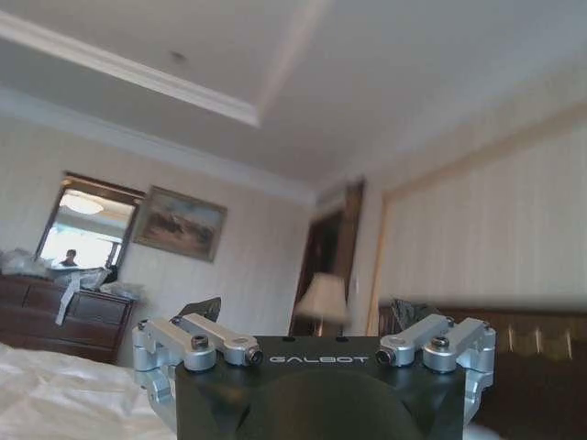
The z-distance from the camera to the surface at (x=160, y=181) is 3717 mm.
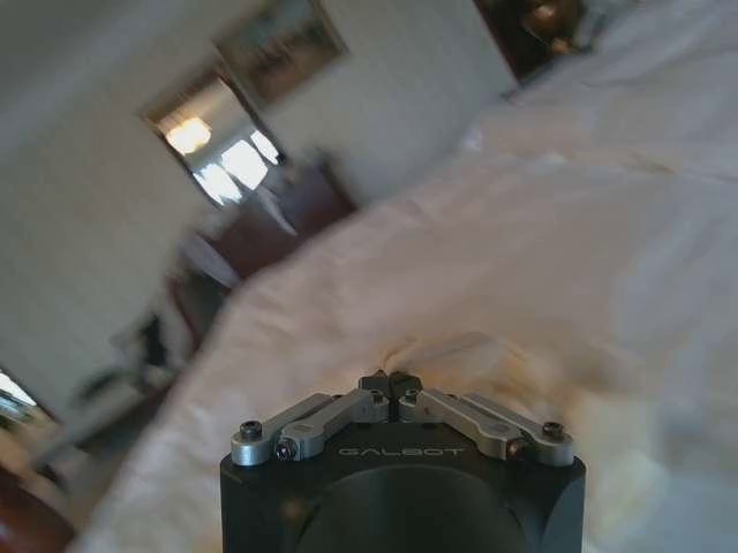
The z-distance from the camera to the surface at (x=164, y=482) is 774 mm.
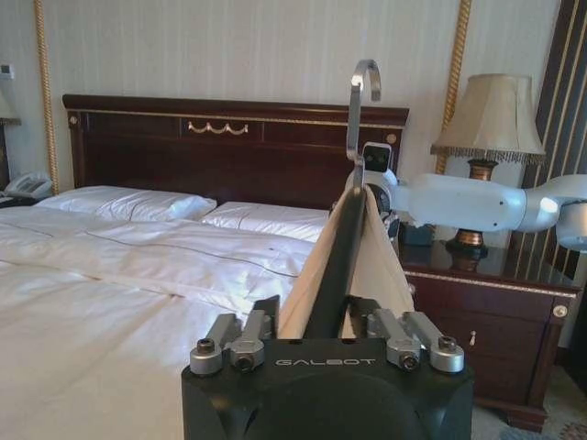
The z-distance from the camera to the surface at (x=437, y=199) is 633 mm.
